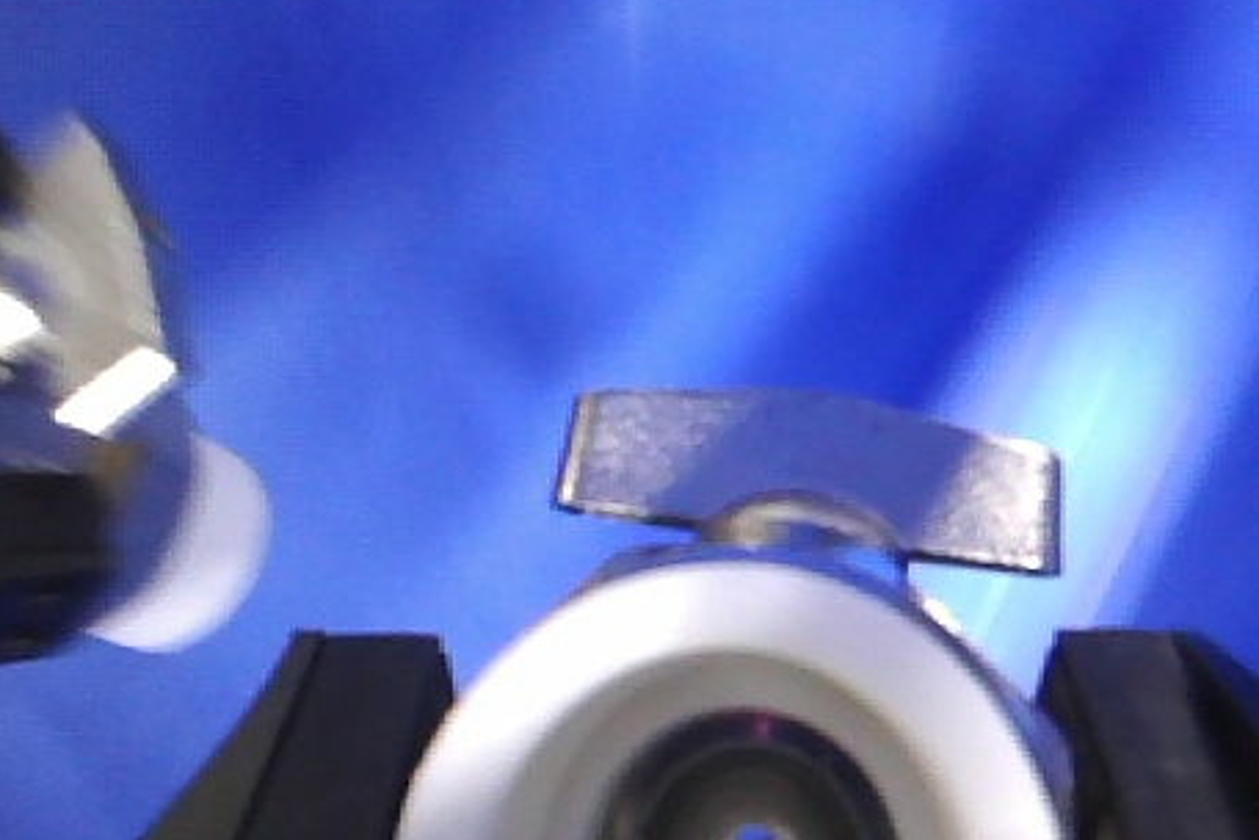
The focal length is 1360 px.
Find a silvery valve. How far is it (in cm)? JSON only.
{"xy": [741, 805], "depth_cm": 9.6}
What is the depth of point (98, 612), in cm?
18.1
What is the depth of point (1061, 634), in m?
0.10
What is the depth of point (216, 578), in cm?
20.0
